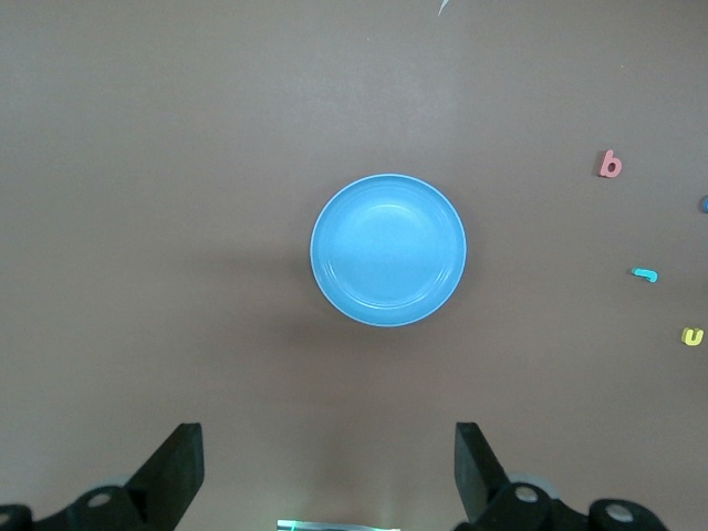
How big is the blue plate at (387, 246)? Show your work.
Physical span ≈ 19.7 cm
Edges: (311, 250), (466, 250)
Span in the image = 466 − 311 = 155 px
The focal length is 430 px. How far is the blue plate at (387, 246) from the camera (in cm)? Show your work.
Depth = focal length × physical span ÷ span in the image = 430 × 19.7 ÷ 155 = 54.7 cm
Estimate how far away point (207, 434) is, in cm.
62.7
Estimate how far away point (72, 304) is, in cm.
58.1
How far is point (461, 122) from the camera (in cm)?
53.1
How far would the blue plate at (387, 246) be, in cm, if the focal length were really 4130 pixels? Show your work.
Depth = focal length × physical span ÷ span in the image = 4130 × 19.7 ÷ 155 = 524.9 cm
